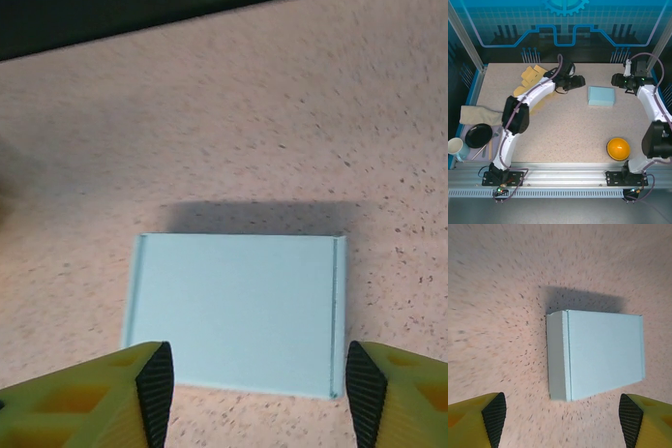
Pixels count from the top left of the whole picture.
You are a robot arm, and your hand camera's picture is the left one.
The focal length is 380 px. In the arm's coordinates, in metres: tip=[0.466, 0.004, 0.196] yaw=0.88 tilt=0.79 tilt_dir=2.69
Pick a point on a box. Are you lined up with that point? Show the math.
Box: at (233, 309)
Going straight down, the gripper lands at: (316, 346)
Offset right in the image ≈ -0.055 m
Offset up in the image ≈ 0.024 m
Image right, in the arm's axes = (cos(yaw), sin(yaw)) = (cos(0.88), sin(0.88)) = (0.637, 0.771)
Image up, in the arm's axes = (-sin(yaw), cos(yaw)) = (-0.771, 0.637)
Move = offset right × image right + offset up × image up = -0.055 × (0.637, 0.771) + 0.024 × (-0.771, 0.637) = (-0.054, -0.027) m
Target = tip + move = (0.466, 0.004) + (-0.054, -0.027) = (0.412, -0.023) m
Length of the move = √((-0.054)² + (-0.027)²) = 0.060 m
Lined up (within 0.02 m)? 0.060 ≥ 0.02, so no
